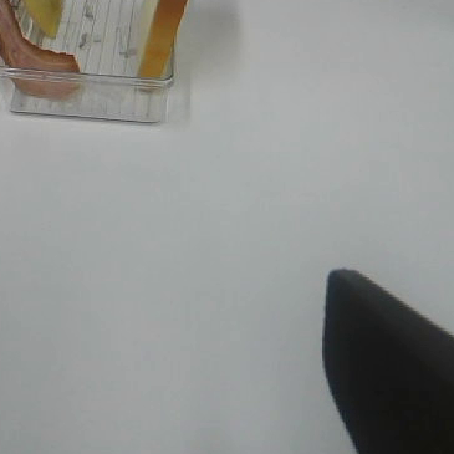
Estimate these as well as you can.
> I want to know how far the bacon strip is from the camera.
Approx. 46.1 centimeters.
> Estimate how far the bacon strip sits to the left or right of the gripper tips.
Left by 8.2 centimeters.
